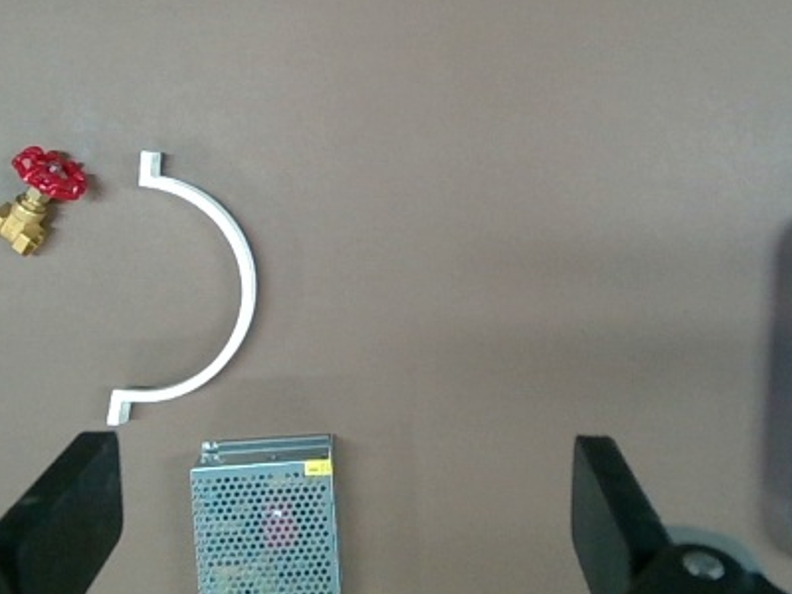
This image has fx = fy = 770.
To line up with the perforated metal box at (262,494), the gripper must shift left.
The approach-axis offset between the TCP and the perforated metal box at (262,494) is 13.9 inches.
